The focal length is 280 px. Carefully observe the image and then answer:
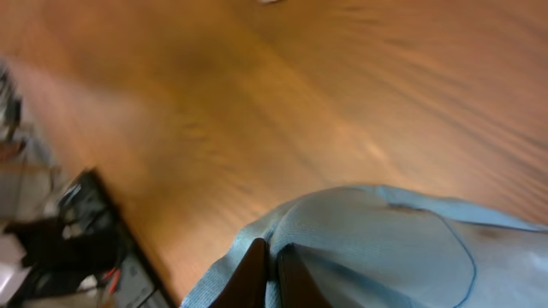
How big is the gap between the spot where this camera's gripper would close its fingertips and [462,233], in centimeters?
28.5

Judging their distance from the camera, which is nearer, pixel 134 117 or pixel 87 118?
pixel 134 117

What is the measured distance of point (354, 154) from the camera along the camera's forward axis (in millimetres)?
355

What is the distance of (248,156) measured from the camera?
0.41 metres

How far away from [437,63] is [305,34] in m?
0.17

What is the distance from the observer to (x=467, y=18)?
0.33 m

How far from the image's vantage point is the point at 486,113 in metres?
0.31

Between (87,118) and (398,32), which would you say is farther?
(87,118)

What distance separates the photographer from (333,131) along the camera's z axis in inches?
14.45

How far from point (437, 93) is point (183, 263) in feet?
1.38

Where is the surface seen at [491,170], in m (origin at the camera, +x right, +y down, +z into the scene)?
(0.242, 0.020, 0.303)

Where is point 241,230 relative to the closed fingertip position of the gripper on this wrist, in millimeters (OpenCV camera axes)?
(-40, 68, 274)

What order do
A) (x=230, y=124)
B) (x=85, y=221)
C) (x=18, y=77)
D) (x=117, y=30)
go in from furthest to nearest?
(x=18, y=77) > (x=117, y=30) > (x=85, y=221) > (x=230, y=124)

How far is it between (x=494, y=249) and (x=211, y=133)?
37.2cm

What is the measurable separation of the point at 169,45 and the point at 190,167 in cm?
21.6

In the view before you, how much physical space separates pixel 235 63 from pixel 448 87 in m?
0.29

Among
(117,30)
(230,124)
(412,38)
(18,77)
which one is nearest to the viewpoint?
(412,38)

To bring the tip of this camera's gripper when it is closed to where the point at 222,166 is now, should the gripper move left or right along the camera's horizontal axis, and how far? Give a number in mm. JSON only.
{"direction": "left", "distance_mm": 74}

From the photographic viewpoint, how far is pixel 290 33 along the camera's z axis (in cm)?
40.2

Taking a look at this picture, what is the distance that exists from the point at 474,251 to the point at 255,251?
293 mm

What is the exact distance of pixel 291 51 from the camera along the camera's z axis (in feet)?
1.31

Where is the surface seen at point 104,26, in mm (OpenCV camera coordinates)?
(-326, -248, 538)

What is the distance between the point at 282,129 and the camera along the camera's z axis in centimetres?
39.2

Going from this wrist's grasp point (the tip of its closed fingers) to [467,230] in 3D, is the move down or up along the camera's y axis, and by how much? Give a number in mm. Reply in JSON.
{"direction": "down", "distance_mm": 48}

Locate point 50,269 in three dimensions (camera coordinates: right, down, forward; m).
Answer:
(-0.256, 0.136, 0.319)

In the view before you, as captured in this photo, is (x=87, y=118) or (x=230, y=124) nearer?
(x=230, y=124)

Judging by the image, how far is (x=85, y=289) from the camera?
394 millimetres
